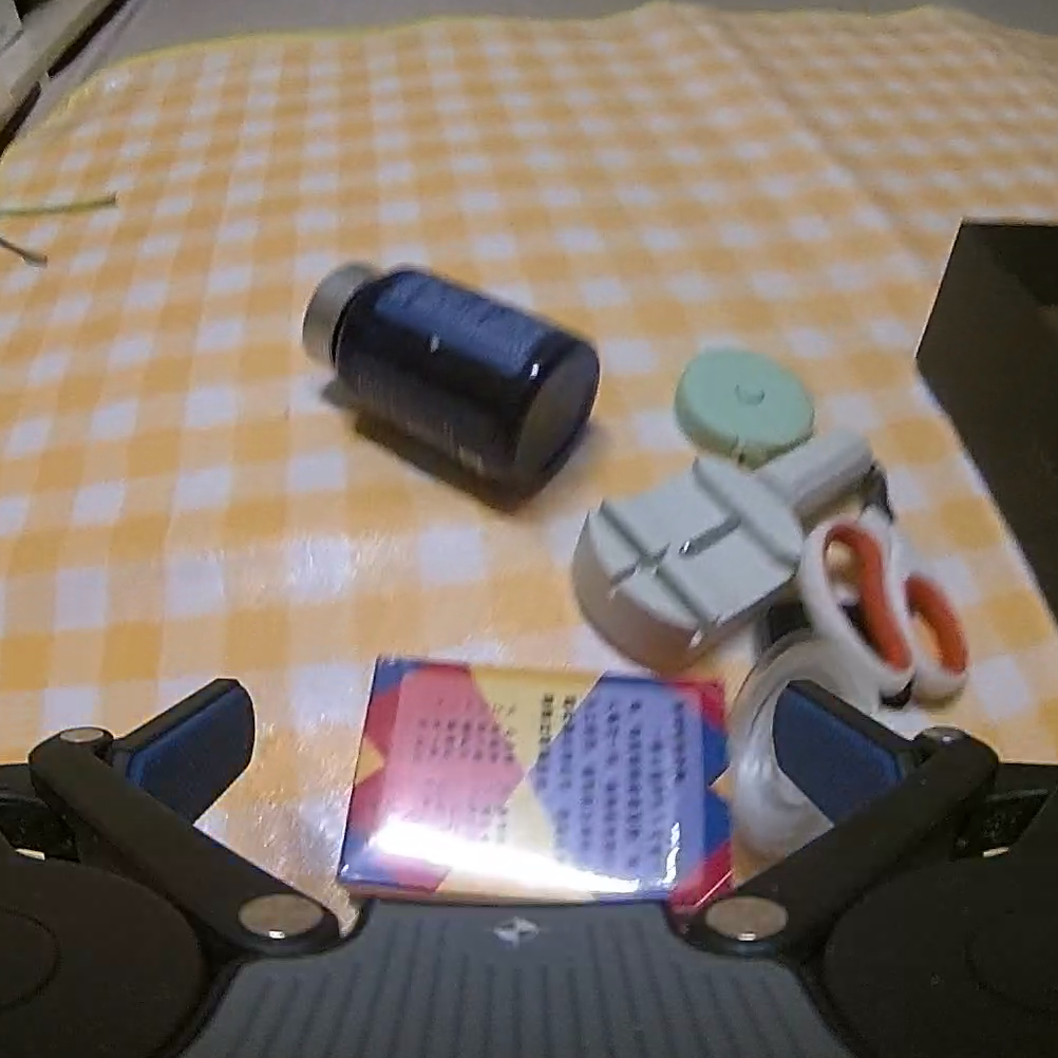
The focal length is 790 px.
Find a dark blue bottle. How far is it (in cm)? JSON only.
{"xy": [457, 377], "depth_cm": 22.6}
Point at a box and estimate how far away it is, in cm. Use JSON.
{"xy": [1013, 409], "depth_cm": 22.9}
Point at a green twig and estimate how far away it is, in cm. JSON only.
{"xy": [8, 214], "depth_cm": 36.8}
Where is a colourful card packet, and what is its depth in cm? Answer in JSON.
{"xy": [537, 777], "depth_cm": 17.5}
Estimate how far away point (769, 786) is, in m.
0.168
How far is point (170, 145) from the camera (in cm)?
40.6
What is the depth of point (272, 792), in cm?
18.9
